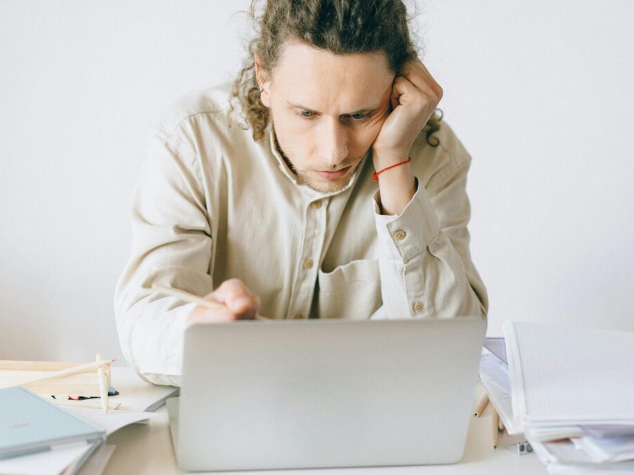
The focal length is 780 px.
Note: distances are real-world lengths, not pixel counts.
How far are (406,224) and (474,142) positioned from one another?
109 centimetres

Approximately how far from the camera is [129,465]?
2.80ft

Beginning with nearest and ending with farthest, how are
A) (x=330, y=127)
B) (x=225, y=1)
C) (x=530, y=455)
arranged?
(x=530, y=455)
(x=330, y=127)
(x=225, y=1)

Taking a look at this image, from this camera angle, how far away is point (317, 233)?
4.74ft

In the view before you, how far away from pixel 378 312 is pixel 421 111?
367 mm

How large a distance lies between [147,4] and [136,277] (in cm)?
117

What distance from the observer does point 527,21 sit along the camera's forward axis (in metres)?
2.22

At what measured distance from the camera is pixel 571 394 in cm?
83

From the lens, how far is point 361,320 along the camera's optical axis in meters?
0.74

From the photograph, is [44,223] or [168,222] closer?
[168,222]

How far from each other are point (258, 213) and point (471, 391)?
0.71 metres

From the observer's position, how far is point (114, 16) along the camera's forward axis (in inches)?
84.8

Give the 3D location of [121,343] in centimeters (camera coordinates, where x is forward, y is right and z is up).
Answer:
(119, -30, -16)

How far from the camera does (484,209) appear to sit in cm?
231

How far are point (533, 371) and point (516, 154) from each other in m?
1.48

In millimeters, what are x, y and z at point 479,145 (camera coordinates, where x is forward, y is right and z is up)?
(2275, 474, 270)

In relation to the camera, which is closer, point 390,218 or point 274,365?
point 274,365

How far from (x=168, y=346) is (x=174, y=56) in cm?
131

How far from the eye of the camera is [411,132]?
1343mm

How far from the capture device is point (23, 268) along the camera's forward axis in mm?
2246

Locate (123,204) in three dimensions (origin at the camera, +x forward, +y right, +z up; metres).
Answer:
(2.21, -0.55, 0.09)

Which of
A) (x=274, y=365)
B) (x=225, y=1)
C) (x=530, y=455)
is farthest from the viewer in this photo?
(x=225, y=1)

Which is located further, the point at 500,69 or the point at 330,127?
the point at 500,69
